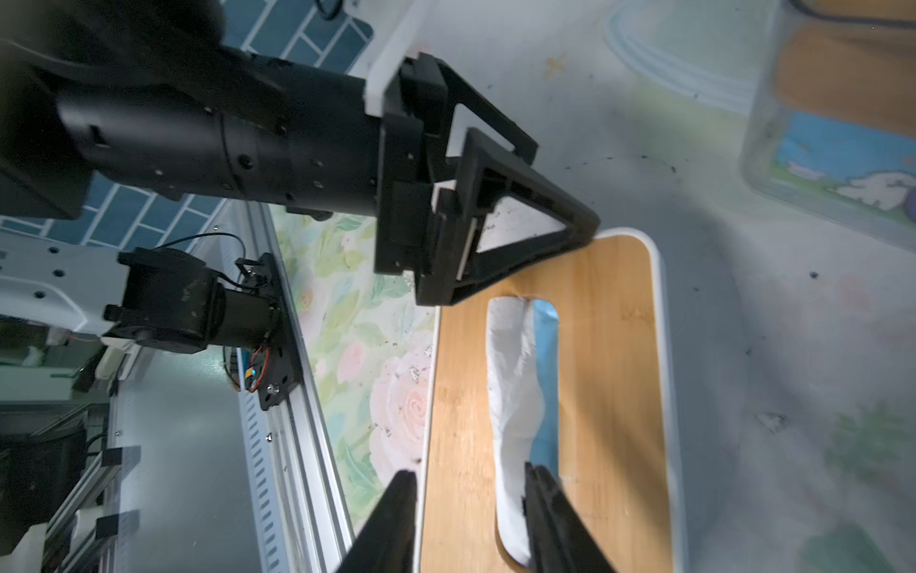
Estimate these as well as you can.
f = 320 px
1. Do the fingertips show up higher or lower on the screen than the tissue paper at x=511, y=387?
Lower.
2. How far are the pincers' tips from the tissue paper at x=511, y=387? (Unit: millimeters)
Approximately 62 mm.
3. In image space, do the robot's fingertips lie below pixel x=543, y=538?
No.
